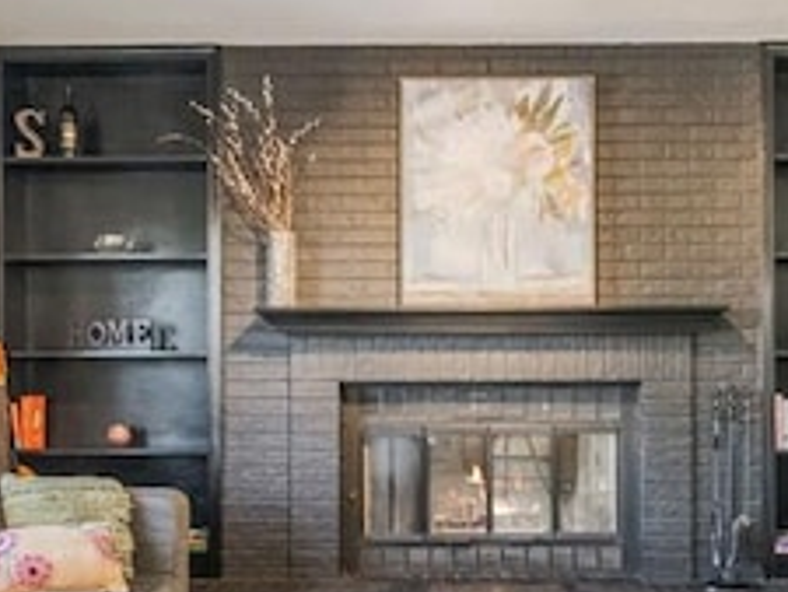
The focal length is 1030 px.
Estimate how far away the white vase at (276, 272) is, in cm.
413.7
